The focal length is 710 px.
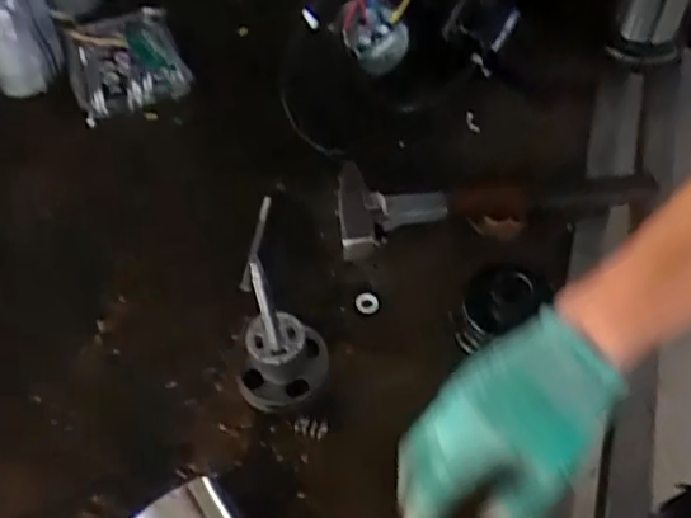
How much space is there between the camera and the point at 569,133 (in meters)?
0.815

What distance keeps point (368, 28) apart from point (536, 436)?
1.969 feet

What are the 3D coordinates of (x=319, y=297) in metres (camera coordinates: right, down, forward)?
(-0.029, 0.043, 0.777)

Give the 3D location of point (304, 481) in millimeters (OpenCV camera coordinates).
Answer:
(-36, 194, 617)

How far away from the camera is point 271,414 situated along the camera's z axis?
647mm

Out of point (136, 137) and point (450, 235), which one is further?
point (136, 137)

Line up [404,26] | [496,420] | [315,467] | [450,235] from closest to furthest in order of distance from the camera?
[496,420]
[315,467]
[450,235]
[404,26]

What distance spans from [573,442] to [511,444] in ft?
0.126

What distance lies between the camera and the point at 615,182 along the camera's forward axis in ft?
2.515

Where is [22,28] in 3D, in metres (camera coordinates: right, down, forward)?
(-0.384, -0.274, 0.842)

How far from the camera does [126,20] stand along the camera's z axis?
954 millimetres

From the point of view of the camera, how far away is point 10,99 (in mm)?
898

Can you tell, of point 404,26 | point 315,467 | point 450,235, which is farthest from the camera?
point 404,26

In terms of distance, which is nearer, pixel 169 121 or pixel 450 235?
pixel 450 235

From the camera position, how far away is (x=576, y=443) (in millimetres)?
424

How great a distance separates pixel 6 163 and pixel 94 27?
8.34 inches

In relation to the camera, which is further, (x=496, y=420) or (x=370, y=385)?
(x=370, y=385)

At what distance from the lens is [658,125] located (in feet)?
2.670

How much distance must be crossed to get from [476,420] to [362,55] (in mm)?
578

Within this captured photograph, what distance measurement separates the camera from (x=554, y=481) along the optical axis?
0.425 meters

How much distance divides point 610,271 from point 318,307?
0.351 metres

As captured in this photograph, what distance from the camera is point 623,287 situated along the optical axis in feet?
1.495

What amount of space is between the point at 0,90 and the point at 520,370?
744mm
